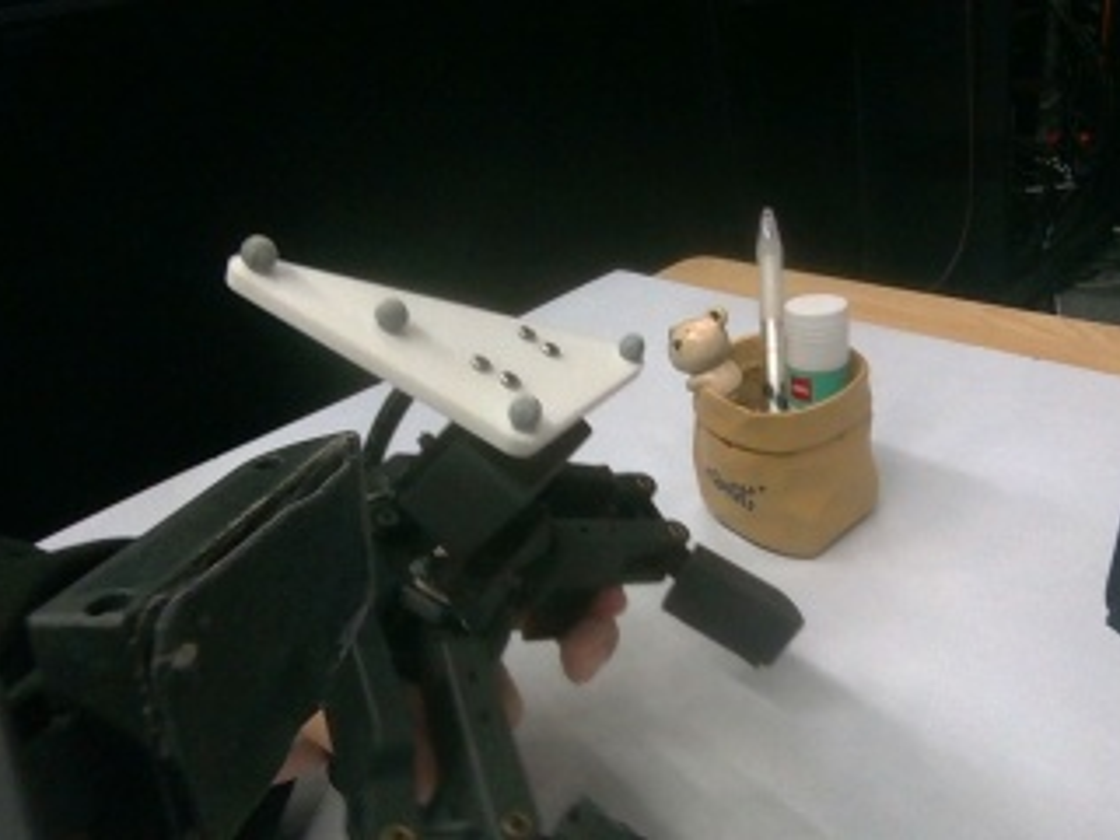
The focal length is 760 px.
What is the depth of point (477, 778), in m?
0.152
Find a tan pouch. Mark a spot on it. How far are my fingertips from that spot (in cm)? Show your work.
Where the fingertips would meet: at (720, 463), depth ≈ 11.2 cm
Tan pouch: at (789, 470), depth ≈ 31.2 cm
Forward = object depth − fingertip depth = 31.2 − 11.2 = 20.0 cm
Right of the fingertips ≈ 4.4 cm
Down from the fingertips ≈ 1.5 cm
Total distance = √(forward² + right² + down²) = √(20.0² + 4.4² + 1.5²) = 20.5 cm
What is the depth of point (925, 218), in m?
1.545
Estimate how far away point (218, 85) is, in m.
0.932
